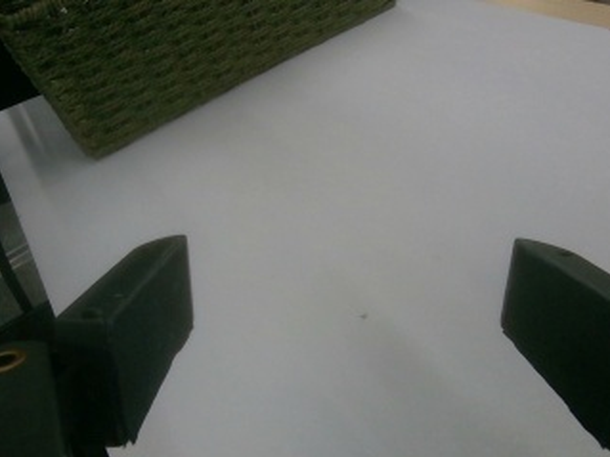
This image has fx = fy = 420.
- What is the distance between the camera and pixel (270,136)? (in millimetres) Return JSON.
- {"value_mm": 346}
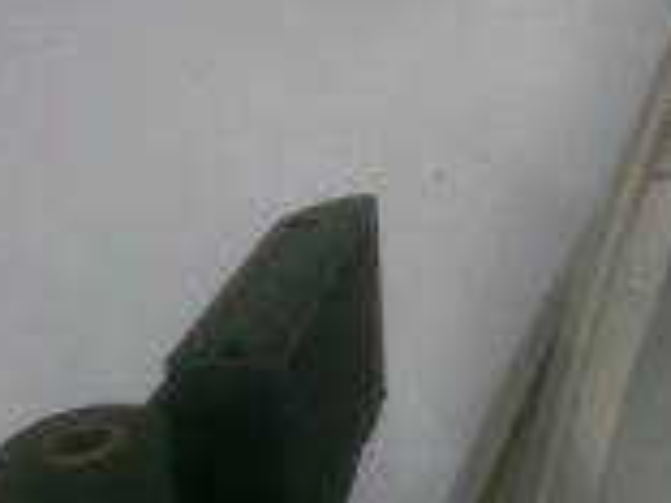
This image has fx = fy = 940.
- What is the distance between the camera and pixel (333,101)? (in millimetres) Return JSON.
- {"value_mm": 149}
